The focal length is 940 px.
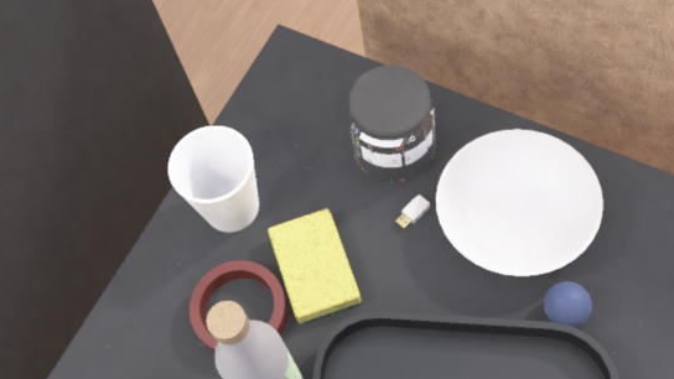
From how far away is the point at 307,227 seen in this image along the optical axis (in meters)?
0.961

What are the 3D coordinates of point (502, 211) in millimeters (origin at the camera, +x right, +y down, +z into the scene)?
(167, 22, 969)

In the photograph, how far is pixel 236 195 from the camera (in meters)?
0.908

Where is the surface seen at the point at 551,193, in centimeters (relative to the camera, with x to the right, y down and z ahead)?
(21.7, 0.4, 97.1)

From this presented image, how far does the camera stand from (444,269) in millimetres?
952

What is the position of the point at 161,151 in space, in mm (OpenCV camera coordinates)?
(-270, -58, 1436)

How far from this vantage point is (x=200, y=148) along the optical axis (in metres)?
0.955

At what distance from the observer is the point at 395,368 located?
2.987ft

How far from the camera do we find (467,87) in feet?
4.578

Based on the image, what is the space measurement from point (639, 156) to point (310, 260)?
59.8 centimetres

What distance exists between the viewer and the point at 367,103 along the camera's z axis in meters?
0.929

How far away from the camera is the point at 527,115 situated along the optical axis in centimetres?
138.3

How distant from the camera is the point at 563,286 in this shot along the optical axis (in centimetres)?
89.2

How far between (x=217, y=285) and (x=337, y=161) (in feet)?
0.613

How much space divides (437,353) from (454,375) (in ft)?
0.085
